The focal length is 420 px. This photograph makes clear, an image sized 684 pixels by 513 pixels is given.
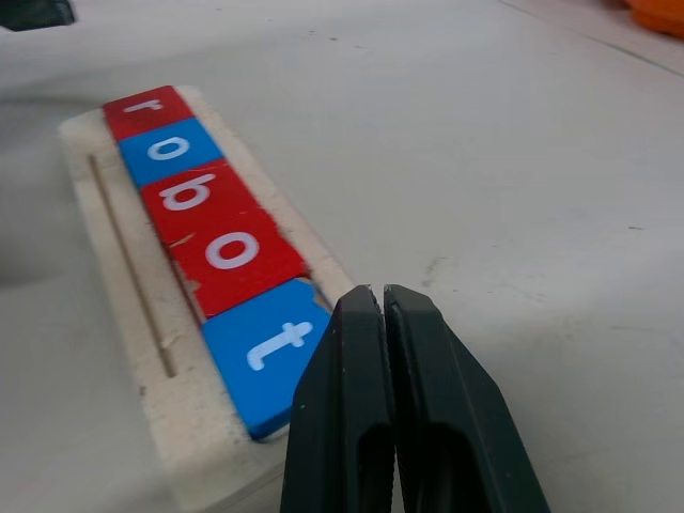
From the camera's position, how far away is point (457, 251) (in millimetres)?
129

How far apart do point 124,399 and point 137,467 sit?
0.017m

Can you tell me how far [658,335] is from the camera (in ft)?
0.352

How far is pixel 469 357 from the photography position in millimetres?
73

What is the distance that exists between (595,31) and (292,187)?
20.5 centimetres

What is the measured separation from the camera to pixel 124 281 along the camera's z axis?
124mm

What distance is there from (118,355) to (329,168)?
93 millimetres

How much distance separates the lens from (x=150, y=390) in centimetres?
10.3

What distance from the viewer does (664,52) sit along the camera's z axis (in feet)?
0.699

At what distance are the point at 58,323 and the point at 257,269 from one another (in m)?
0.058

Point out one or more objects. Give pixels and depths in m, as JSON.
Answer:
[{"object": "letter blocks", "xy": [208, 230], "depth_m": 0.125}]

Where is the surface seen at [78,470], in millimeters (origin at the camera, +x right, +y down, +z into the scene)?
(-57, 47, 92)

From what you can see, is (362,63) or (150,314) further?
(362,63)

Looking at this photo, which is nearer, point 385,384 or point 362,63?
point 385,384

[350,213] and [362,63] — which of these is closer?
[350,213]

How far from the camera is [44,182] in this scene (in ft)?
0.517

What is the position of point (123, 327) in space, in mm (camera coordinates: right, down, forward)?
(-58, 20, 115)

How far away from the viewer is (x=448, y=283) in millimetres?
121
